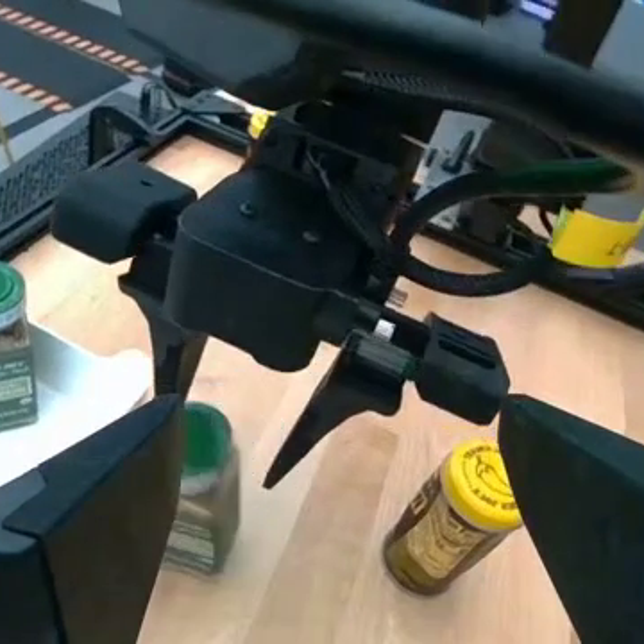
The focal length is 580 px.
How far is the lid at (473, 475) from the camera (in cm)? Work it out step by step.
Physical span ≈ 4.6 cm
Edges: (463, 442), (490, 529)
Apparent span = √((490 - 463)² + (529 - 442)²) = 91 px
Depth = focal length × physical span / apparent span = 580 × 4.6 / 91 = 29.3 cm
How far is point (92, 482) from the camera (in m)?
0.070
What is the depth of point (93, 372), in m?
0.367
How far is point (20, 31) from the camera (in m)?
2.650
